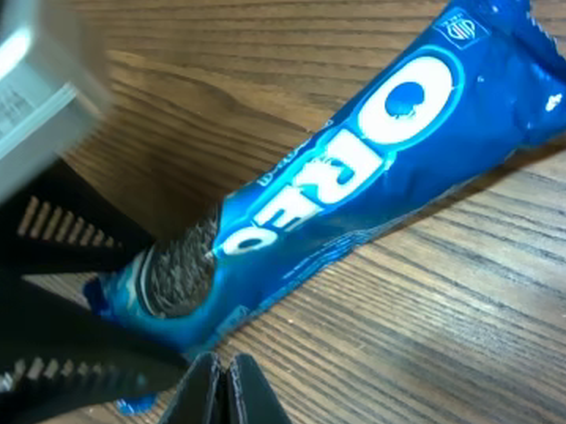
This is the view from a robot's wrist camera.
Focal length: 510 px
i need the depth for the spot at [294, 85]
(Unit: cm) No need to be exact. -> That's 22 cm.
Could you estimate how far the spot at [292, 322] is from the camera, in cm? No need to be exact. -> It's 20 cm away.
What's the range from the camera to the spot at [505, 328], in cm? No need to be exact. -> Estimated at 17 cm.
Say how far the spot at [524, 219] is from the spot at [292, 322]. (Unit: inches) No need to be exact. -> Around 3 in, point to point.
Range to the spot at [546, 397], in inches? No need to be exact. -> Roughly 6 in from the viewpoint.
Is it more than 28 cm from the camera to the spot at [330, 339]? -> Nope
